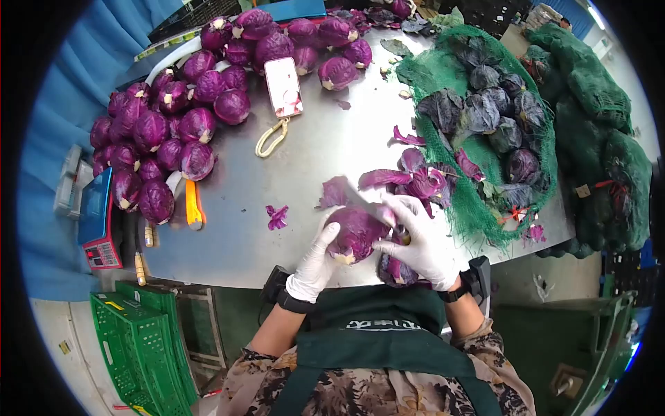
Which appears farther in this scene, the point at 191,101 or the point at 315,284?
the point at 191,101

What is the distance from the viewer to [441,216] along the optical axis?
17.87 inches

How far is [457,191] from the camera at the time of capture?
43.7cm

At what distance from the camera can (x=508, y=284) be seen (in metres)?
1.118

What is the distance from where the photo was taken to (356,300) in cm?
42.1

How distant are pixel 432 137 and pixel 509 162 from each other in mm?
265

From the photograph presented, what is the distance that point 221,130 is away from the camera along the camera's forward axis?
487mm

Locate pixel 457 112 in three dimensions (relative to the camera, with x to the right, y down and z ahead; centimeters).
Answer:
(27.9, -23.5, 42.2)

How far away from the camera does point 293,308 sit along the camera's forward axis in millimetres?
306

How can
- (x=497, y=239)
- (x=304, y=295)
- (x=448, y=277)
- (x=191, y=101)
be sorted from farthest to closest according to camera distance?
1. (x=191, y=101)
2. (x=497, y=239)
3. (x=304, y=295)
4. (x=448, y=277)

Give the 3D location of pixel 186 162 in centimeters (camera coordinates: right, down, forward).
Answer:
(-34.2, -10.4, 36.6)

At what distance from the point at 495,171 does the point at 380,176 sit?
0.349 meters

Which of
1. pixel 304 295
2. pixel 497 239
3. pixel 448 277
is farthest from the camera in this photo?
pixel 497 239

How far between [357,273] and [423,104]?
1.436 ft

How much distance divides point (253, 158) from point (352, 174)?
242 millimetres

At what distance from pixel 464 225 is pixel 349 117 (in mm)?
379

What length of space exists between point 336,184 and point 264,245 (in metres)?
0.202

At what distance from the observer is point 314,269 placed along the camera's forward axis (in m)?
0.307

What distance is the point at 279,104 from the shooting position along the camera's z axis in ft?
1.515

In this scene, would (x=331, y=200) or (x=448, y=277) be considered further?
(x=331, y=200)

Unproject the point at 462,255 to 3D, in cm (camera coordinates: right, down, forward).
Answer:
(27.5, 10.4, 42.4)

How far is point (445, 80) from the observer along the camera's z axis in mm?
542
